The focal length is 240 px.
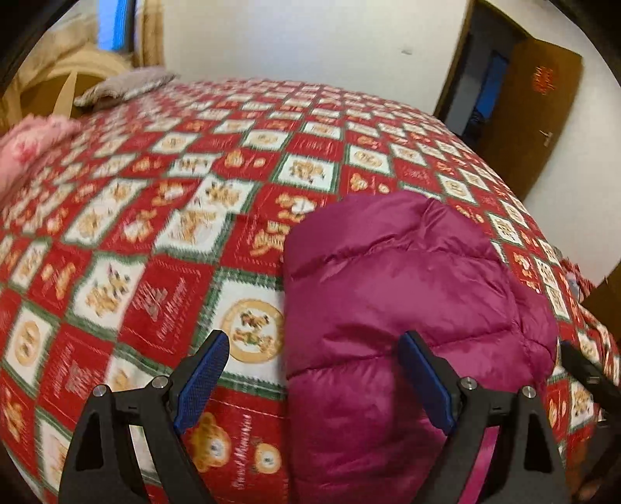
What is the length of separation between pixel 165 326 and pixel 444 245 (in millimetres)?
218

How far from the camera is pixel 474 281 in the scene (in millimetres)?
133

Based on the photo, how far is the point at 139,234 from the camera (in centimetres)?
21.4

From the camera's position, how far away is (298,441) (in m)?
0.112

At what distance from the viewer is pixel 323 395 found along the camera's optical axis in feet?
0.363

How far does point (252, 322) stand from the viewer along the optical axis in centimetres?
18.2

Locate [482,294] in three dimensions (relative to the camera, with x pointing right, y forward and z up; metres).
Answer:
(0.111, 0.127, -0.017)

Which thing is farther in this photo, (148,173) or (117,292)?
(148,173)

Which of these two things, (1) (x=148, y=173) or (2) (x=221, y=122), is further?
(2) (x=221, y=122)

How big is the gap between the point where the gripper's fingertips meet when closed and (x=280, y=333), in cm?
5.7

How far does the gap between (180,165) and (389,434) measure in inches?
15.96

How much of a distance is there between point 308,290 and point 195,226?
0.158m

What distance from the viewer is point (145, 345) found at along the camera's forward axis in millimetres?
148

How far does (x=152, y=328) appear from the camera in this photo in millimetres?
158

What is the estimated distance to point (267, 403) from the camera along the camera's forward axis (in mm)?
146

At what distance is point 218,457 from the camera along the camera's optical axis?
11.3cm

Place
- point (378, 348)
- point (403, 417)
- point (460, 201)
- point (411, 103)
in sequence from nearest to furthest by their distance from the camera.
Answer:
point (403, 417) → point (378, 348) → point (460, 201) → point (411, 103)

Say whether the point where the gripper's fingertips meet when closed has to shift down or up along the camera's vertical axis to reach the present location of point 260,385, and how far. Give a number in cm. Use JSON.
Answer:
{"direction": "down", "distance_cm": 4.9}

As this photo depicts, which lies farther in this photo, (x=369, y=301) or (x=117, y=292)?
(x=117, y=292)

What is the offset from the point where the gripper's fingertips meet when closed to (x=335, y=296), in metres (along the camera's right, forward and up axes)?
(0.014, 0.005, 0.018)

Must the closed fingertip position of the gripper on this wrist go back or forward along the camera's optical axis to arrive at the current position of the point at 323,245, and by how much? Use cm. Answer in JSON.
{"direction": "forward", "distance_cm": 3.1}

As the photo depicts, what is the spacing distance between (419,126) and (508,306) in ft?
2.590

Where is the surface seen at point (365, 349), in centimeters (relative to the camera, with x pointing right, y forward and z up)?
(2.7, 11.8, -4.3)

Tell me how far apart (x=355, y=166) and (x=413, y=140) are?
323 mm

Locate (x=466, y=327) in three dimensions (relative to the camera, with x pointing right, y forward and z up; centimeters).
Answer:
(8.9, 11.5, -3.4)

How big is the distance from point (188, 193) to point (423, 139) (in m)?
0.636

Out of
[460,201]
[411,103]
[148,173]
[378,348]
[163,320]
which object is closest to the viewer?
[378,348]
